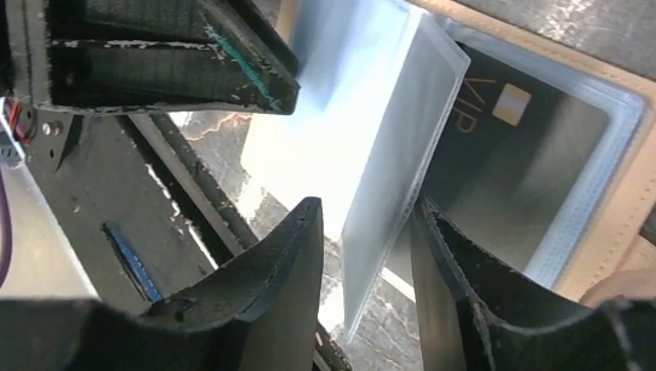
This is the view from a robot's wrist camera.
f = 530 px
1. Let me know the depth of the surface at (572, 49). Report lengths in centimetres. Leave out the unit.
14.7
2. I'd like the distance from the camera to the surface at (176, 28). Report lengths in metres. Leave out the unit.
0.171
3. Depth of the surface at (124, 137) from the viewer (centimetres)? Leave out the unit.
32.0
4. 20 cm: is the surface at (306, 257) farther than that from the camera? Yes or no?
No.
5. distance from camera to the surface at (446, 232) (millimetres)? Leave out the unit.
109
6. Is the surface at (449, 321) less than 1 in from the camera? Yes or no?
No.
